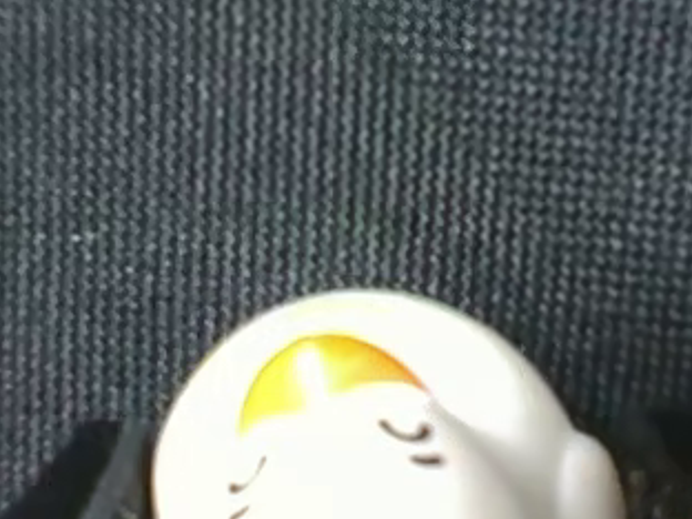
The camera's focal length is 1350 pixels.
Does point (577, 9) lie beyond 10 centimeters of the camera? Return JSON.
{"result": true}
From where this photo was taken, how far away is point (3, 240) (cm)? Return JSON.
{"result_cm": 15.8}
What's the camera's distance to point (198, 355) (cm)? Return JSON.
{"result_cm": 16.0}
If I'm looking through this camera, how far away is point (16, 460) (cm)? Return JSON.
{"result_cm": 16.5}
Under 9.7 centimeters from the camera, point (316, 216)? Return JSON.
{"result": false}
